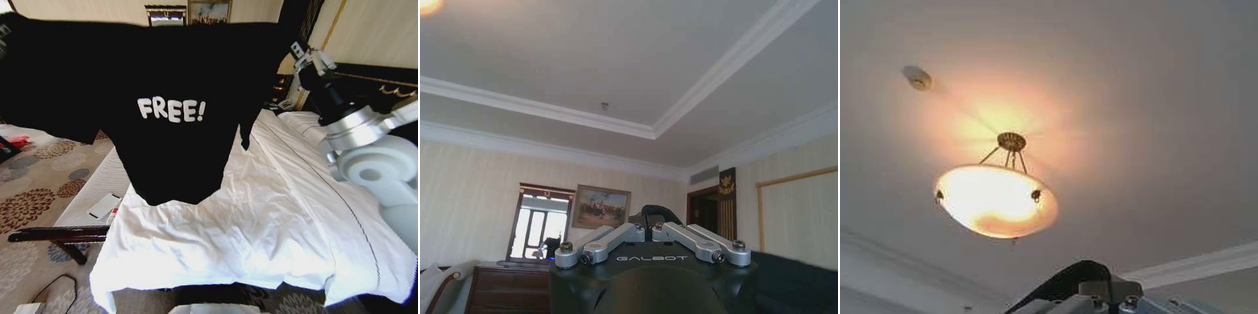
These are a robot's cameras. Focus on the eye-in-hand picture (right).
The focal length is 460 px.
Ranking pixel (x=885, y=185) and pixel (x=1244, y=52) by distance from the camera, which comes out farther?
Pixel (x=885, y=185)
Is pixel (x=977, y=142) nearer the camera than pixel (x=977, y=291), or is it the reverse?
Pixel (x=977, y=142)
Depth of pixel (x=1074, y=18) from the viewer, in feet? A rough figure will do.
5 ft
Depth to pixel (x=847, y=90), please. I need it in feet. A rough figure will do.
7 ft
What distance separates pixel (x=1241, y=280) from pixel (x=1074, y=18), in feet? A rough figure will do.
7 ft
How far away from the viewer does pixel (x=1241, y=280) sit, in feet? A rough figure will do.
10 ft
